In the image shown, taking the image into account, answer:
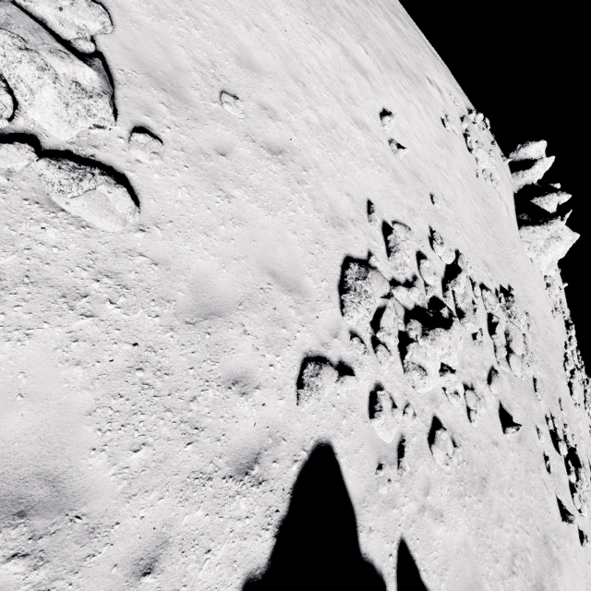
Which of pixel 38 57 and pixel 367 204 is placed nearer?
pixel 38 57

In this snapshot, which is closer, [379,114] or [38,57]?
[38,57]

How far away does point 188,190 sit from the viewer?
4867 millimetres

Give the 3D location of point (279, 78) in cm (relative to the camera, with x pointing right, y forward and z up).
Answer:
(-41, 751, 550)

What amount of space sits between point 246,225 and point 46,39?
338 cm

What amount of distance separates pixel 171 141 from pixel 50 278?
2952mm

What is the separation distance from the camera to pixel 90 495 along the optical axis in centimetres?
300

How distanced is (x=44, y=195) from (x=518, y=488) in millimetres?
14295

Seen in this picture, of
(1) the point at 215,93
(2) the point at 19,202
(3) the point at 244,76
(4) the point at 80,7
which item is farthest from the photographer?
(3) the point at 244,76

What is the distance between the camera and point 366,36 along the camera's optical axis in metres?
12.0

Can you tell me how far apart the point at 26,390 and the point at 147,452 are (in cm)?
139

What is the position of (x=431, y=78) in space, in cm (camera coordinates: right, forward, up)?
(743, 1612, 1187)

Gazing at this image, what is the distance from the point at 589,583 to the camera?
498 inches

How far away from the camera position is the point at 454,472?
24.7 ft

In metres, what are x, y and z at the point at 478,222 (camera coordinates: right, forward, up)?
(9.06, 14.60, 3.63)

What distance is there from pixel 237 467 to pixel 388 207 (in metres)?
8.12

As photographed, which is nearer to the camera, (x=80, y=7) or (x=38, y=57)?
(x=38, y=57)

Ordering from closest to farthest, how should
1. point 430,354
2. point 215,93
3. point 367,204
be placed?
1. point 215,93
2. point 430,354
3. point 367,204

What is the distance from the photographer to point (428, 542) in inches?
241

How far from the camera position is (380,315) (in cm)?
692

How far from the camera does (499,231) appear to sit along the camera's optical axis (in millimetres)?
16797

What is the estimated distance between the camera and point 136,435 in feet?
11.1

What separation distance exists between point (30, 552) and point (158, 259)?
10.6ft
